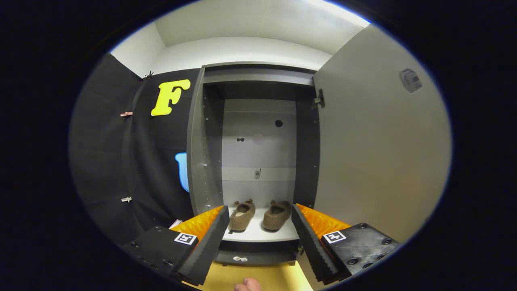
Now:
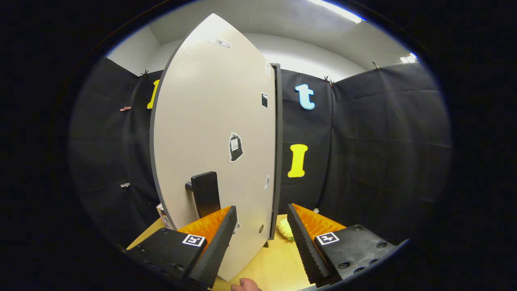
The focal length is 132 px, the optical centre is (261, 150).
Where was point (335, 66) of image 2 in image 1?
hidden
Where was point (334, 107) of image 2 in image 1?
hidden
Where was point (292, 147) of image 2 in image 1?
hidden
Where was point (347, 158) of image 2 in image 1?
hidden
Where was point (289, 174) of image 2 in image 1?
hidden
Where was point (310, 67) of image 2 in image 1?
hidden
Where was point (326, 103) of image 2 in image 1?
hidden
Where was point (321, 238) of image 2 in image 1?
on the gripper
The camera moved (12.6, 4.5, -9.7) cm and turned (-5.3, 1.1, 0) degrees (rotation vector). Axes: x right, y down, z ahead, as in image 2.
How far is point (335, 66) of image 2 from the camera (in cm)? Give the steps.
Same point in image 1: hidden, so can't triangulate
Depth: about 100.3 cm
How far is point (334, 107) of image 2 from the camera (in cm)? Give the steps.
Same point in image 1: hidden, so can't triangulate
Depth: about 100.5 cm
